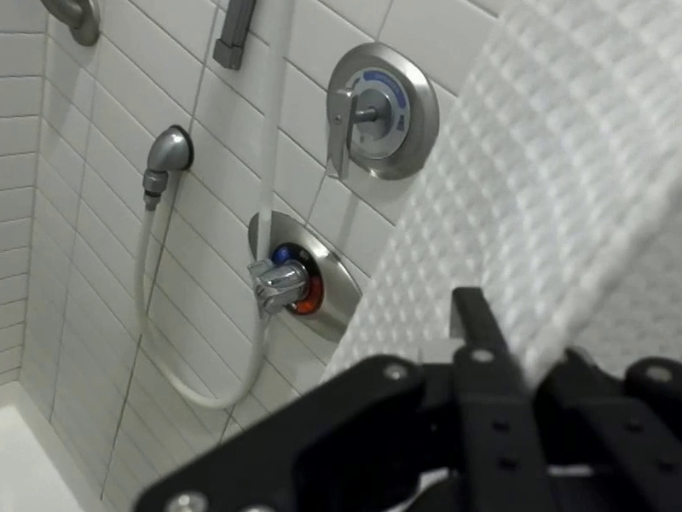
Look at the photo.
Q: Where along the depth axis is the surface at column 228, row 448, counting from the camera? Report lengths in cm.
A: 9.8
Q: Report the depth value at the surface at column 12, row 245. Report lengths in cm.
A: 137.8
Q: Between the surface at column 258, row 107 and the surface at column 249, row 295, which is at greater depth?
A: surface at column 249, row 295
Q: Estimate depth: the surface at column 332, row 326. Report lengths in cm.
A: 78.9
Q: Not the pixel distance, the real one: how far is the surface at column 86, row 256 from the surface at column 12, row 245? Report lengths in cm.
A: 26.5
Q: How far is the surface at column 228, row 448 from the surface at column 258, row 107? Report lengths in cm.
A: 72.0
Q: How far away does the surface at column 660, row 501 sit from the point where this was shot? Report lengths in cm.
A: 7.8
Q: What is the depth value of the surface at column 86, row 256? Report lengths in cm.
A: 122.6
